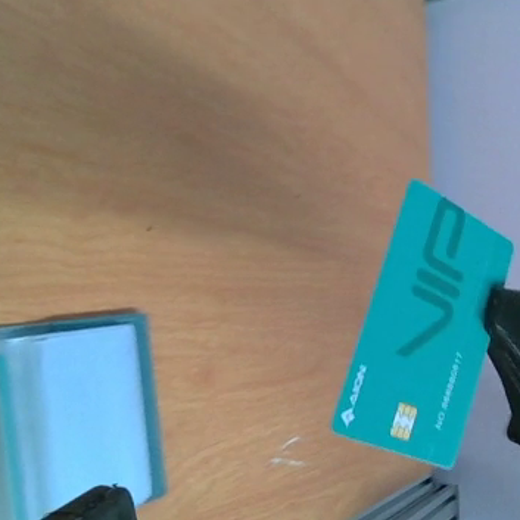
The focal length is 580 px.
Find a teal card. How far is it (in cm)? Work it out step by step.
Position in the image: (410, 386)
Endpoints: (390, 449), (467, 214)
Size in pixels = √((467 − 390)² + (449 − 214)²) = 247 px
Physical size ≈ 8.4 cm
Depth = focal length × physical size ÷ size in pixels = 580 × 8.4 ÷ 247 = 19.7 cm
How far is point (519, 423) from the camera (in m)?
0.24
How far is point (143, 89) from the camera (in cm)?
33.3
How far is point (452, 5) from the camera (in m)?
0.83
